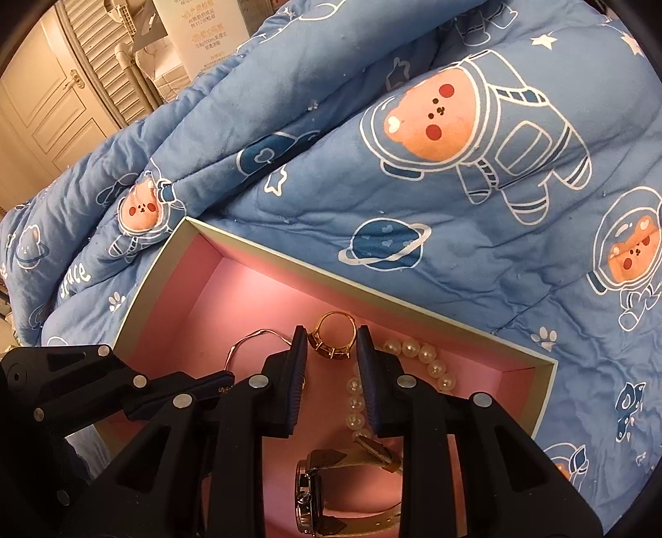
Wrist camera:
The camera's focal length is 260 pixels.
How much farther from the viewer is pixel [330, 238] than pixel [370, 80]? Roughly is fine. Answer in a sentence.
Pixel [330, 238] is more remote from the camera than pixel [370, 80] by 5 cm.
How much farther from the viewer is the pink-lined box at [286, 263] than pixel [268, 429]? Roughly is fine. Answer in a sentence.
The pink-lined box at [286, 263] is more remote from the camera than pixel [268, 429] by 4 cm.
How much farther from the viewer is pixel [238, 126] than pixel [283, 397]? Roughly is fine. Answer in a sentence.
Pixel [238, 126] is more remote from the camera than pixel [283, 397] by 5 cm.
